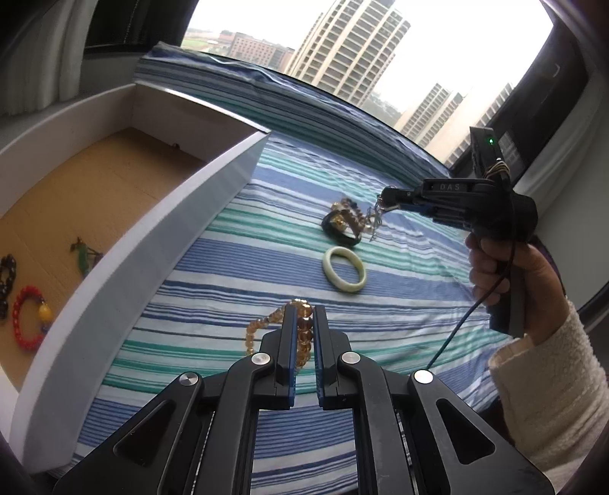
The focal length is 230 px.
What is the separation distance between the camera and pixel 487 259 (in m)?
0.177

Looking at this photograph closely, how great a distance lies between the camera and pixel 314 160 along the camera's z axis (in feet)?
1.816

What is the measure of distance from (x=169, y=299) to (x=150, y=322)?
3.3 cm

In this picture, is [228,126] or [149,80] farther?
[149,80]

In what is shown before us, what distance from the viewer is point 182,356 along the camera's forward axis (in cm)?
18.8

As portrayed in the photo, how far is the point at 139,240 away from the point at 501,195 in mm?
292

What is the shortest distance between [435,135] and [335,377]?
111.2 cm

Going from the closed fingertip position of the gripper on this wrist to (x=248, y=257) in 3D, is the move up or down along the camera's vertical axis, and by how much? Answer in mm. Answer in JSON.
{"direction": "up", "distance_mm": 28}

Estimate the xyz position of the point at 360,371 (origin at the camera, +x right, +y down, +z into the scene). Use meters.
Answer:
(0.019, 0.039, 0.067)

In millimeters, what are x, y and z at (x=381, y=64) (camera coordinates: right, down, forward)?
(284, -671, 605)

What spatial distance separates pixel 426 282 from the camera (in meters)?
0.461

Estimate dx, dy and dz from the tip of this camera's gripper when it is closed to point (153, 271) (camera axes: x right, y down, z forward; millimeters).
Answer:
(-136, -18, 53)

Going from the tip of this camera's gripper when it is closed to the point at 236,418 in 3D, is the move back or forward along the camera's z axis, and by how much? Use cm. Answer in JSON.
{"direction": "back", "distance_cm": 8.4}

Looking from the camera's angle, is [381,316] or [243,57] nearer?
[381,316]

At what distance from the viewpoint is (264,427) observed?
7.02 inches

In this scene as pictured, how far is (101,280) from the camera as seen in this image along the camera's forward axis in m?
0.107

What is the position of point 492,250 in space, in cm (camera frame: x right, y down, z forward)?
(18.2, -0.2, 17.1)

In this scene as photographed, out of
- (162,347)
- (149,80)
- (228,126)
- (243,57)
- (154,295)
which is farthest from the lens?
(243,57)

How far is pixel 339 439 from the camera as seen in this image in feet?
0.644

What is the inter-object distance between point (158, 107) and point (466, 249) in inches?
40.49

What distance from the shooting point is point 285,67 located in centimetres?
60.2

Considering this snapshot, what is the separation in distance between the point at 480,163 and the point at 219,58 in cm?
68.4

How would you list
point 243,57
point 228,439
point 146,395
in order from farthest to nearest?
point 243,57
point 146,395
point 228,439

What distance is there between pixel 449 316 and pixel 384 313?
0.698 ft

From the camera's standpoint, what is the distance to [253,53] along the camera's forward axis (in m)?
0.545

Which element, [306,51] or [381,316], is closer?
[381,316]

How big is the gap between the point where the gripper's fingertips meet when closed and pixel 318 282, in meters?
0.195
